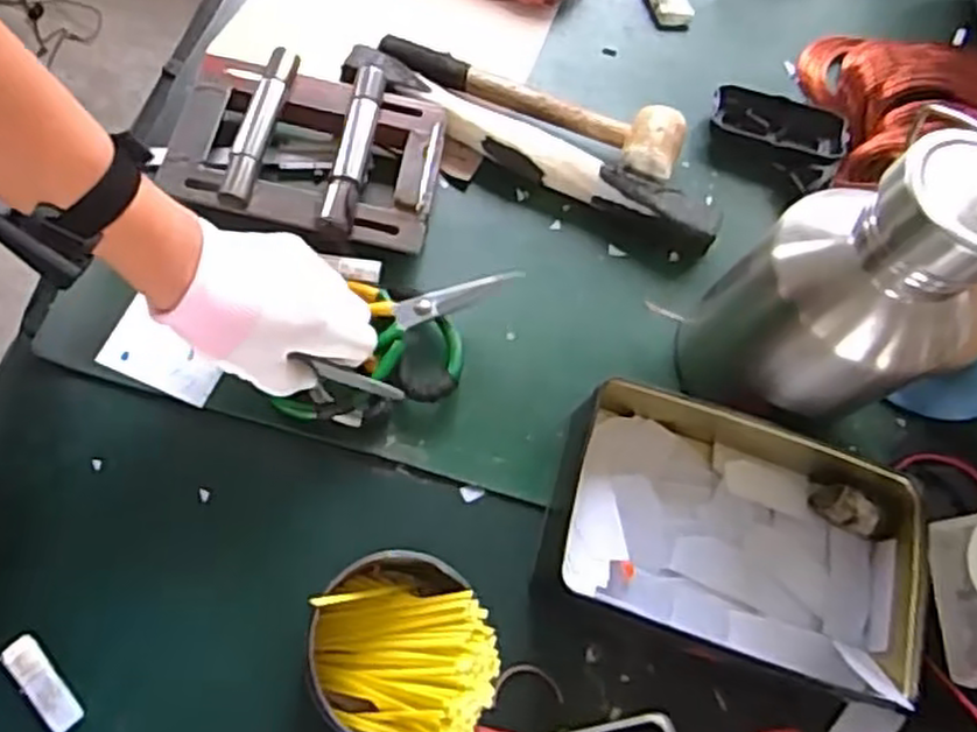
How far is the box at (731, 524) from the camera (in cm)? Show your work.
Edges: (556, 478), (928, 601)
Actual size ≈ 24.7 cm
Apparent size = √((928 − 556)² + (601 − 478)²) = 392 px
Focal length ≈ 840 px
Depth = focal length × actual size ÷ apparent size = 840 × 24.7 ÷ 392 = 52.9 cm
